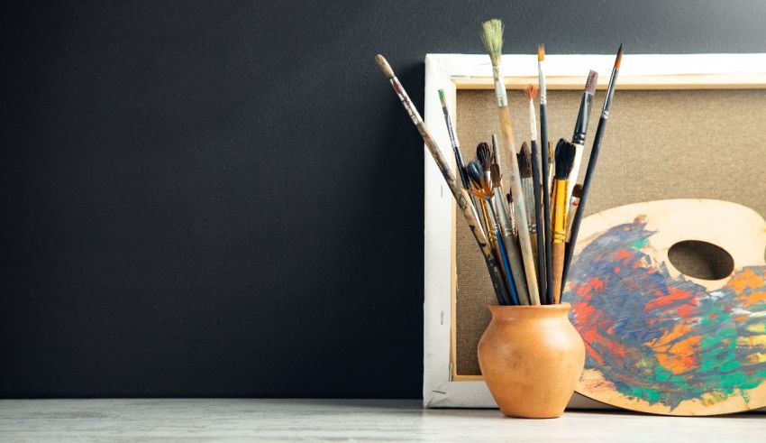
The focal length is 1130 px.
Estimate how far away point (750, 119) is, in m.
1.098
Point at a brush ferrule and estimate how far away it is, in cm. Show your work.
Location: (560, 210)
Edge pixels: (559, 242), (560, 179)
Apparent size = √((560 - 559)² + (242 - 179)²) = 63 px
Physical size ≈ 5.5 cm
Distance from the camera = focal length · physical size / apparent size = 1130 · 5.5 / 63 = 98.7 cm
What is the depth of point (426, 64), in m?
1.116
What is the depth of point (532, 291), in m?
0.975
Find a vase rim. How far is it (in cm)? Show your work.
Location: (529, 310)
Edge pixels: (491, 311), (570, 309)
Apparent size = √((570 - 491)² + (311 - 309)²) = 79 px
Physical size ≈ 6.8 cm
Distance from the camera = focal length · physical size / apparent size = 1130 · 6.8 / 79 = 97.3 cm
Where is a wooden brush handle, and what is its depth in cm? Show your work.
Location: (451, 184)
Edge pixels: (381, 56), (509, 303)
Apparent size = √((509 - 381)² + (303 - 56)²) = 278 px
Physical size ≈ 24.6 cm
Distance from the camera = focal length · physical size / apparent size = 1130 · 24.6 / 278 = 100.0 cm
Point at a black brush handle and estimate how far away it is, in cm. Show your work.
Location: (545, 198)
Edge pixels: (543, 103), (549, 303)
Apparent size = √((549 - 543)² + (303 - 103)²) = 200 px
Physical size ≈ 17.6 cm
Distance from the camera = focal length · physical size / apparent size = 1130 · 17.6 / 200 = 99.4 cm
